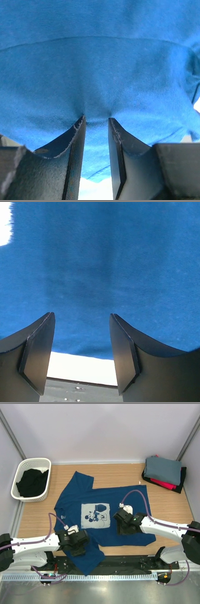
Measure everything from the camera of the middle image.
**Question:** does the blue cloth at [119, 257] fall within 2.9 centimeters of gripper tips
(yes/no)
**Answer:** No.

